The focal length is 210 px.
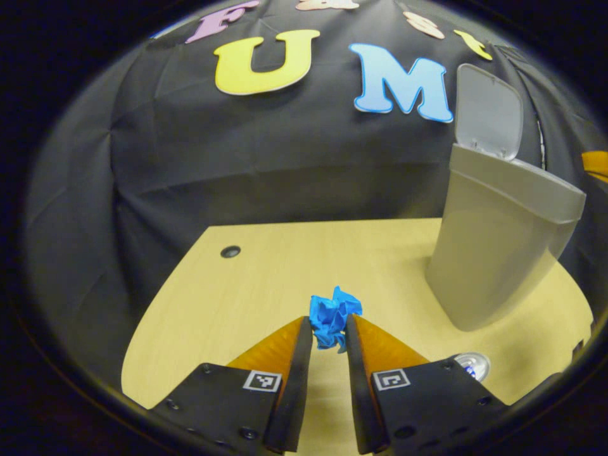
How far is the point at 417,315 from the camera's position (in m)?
0.285

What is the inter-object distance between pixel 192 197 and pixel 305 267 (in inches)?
19.12

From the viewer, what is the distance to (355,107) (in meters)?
0.484

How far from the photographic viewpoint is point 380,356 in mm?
78

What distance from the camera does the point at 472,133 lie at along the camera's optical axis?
8.24 inches

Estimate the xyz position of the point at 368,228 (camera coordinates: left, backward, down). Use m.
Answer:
(-0.186, -0.567, 0.000)

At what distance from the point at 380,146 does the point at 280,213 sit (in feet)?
1.320

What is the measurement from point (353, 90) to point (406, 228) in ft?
1.659

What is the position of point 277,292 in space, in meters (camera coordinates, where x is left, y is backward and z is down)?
(0.054, -0.373, 0.141)

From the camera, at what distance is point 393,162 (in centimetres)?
57.0

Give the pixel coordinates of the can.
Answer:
[470, 366]

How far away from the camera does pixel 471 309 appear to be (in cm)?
20.5

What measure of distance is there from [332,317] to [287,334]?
0.134ft

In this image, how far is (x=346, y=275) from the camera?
1.324ft

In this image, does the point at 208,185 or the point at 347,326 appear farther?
the point at 208,185

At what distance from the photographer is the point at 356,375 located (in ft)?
0.219

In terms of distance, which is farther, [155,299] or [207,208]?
[207,208]

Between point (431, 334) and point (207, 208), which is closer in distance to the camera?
point (431, 334)
